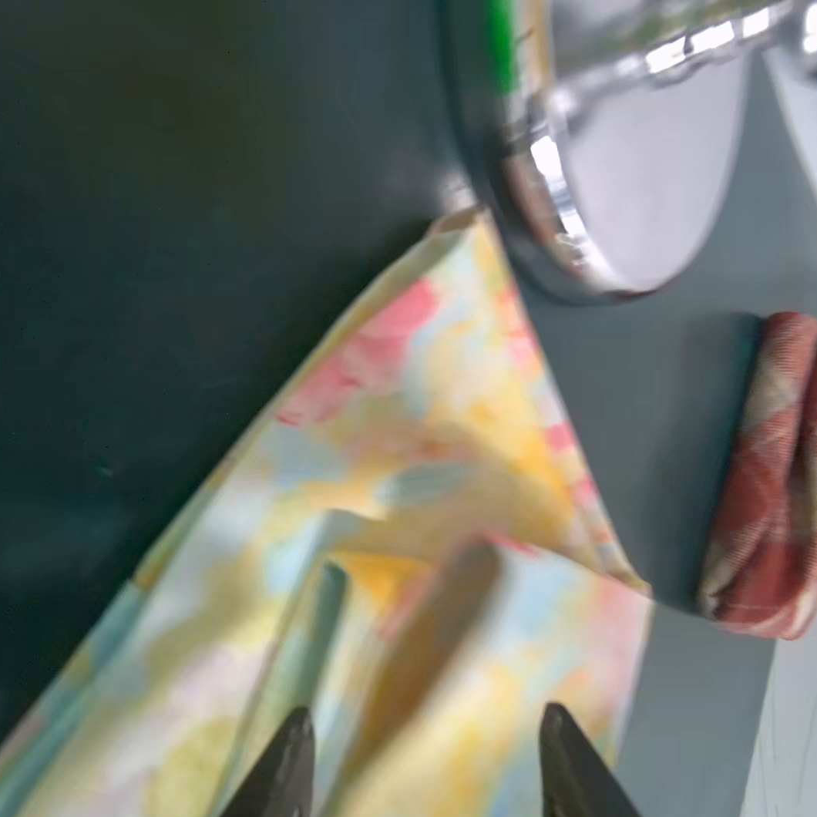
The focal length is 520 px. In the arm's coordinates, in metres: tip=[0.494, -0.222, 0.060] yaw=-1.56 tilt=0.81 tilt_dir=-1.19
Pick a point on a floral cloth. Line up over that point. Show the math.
Floral cloth: pixel (414, 416)
Going straight down, the gripper lands at: (333, 667)
Gap right in the picture ≈ 0.024 m
Gap up in the picture ≈ 0.052 m
Picture right, in the arm's axes = (cos(yaw), sin(yaw)) = (cos(-1.56), sin(-1.56)) = (0.011, -1.000)
Picture up, in the arm's axes = (-sin(yaw), cos(yaw)) = (1.000, 0.011)
Move = gap right * picture right + gap up * picture up = 0.024 * (0.011, -1.000) + 0.052 * (1.000, 0.011) = (0.052, -0.023) m
Goal = tip + move = (0.494, -0.222) + (0.052, -0.023) = (0.546, -0.245) m
Length of the move = sqrt(0.052^2 + (-0.023)^2) = 0.057 m
Lined up before moving (within 0.02 m)? 0.057 >= 0.02, so no
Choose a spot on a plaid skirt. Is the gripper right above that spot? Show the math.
Plaid skirt: pixel (792, 480)
Going straight down, the gripper lands at: (333, 667)
Gap right in the picture ≈ 0.316 m
Gap up in the picture ≈ -0.013 m, ignoring height (the point only appears above the landing spot because of the viewpoint)
Picture right, in the arm's axes = (cos(yaw), sin(yaw)) = (cos(-1.56), sin(-1.56)) = (0.011, -1.000)
Picture up, in the arm's axes = (-sin(yaw), cos(yaw)) = (1.000, 0.011)
Move = gap right * picture right + gap up * picture up = 0.316 * (0.011, -1.000) + (-0.013) * (1.000, 0.011) = (-0.010, -0.316) m
Goal = tip + move = (0.494, -0.222) + (-0.010, -0.316) = (0.484, -0.538) m
Length of the move = sqrt((-0.010)^2 + (-0.316)^2) = 0.316 m
Lined up (within 0.02 m)? 0.316 >= 0.02, so no
